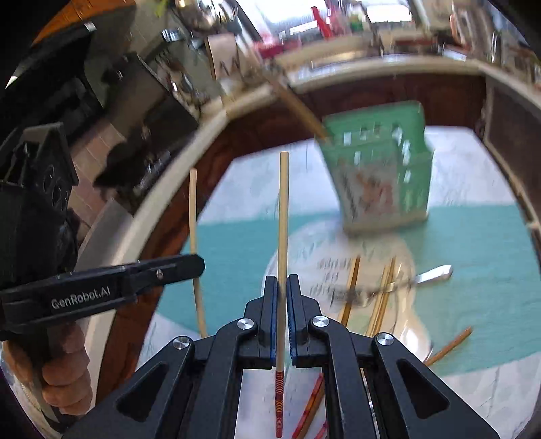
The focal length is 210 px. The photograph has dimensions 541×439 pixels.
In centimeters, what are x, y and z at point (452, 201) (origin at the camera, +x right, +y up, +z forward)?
(29.0, 5.1, 25.6)

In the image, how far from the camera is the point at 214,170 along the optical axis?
0.69 m

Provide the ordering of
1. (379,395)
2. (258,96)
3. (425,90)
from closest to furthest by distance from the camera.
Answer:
(379,395)
(425,90)
(258,96)

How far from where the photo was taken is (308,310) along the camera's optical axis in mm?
92

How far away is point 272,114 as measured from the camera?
738mm

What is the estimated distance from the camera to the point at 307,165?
1.535ft

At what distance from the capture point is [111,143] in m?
0.72

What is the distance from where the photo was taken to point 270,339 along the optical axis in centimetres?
7.6

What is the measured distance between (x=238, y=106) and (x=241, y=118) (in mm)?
76

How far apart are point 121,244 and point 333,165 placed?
0.49m

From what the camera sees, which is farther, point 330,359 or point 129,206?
point 129,206

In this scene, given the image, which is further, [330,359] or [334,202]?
[334,202]

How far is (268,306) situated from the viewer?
9.7 cm

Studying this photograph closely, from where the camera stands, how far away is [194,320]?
345 millimetres

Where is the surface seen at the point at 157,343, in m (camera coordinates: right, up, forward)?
(-0.265, -0.243, 0.346)

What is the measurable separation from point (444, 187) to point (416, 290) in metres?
0.20

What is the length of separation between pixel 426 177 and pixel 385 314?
0.576 ft

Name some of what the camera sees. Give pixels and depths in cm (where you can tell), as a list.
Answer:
- lone chopstick (449,346)
- holder (382,168): 19.7 cm
- fork (429,274): 22.3 cm
